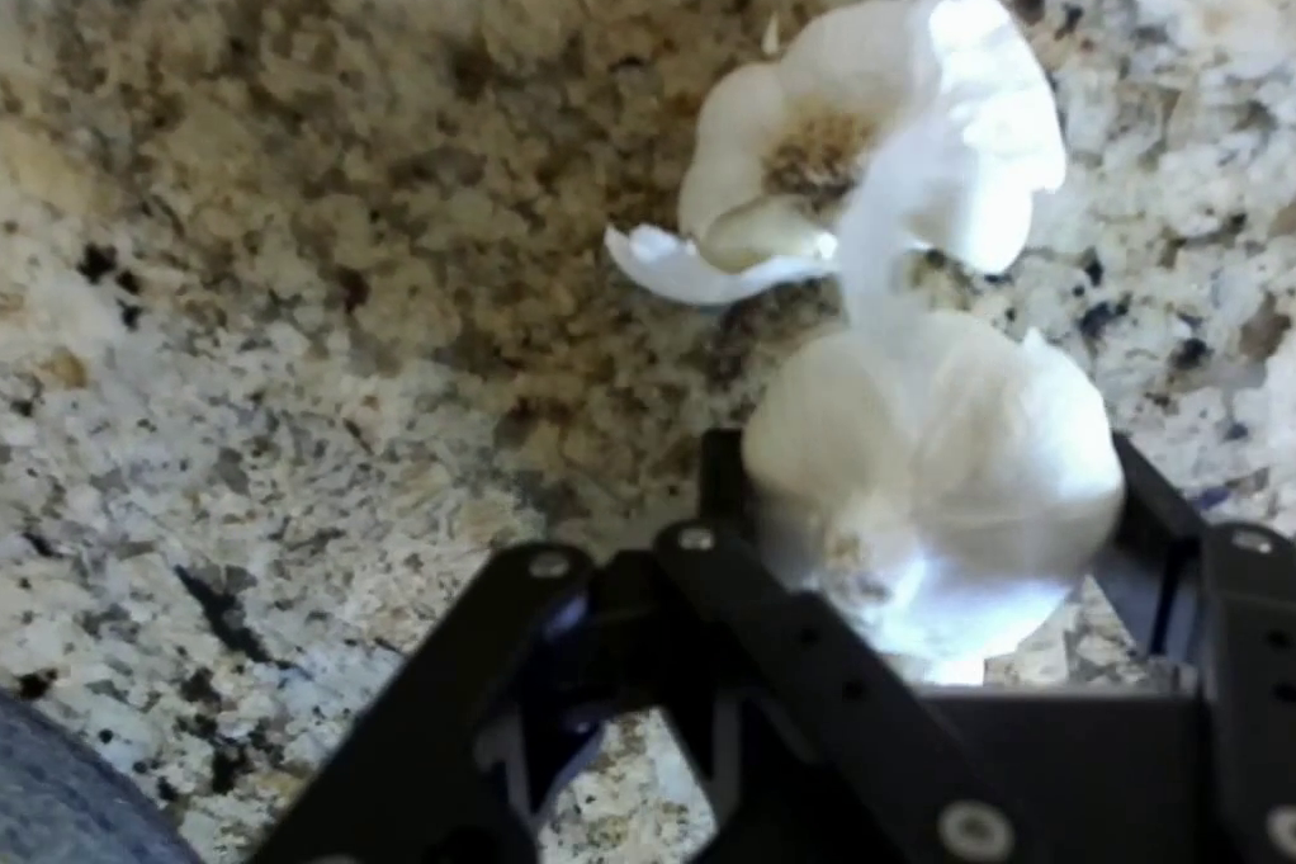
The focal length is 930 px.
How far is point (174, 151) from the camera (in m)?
0.165
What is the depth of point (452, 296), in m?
0.175
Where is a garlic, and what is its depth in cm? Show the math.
Pixel: (928, 456)
Edge pixels: (836, 227), (1001, 653)
Apparent size = √((1001 - 836)² + (653 - 227)²) = 457 px
Physical size ≈ 6.9 cm
Depth = focal length · physical size / apparent size = 930 · 6.9 / 457 = 14.0 cm
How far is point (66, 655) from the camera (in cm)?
20.5
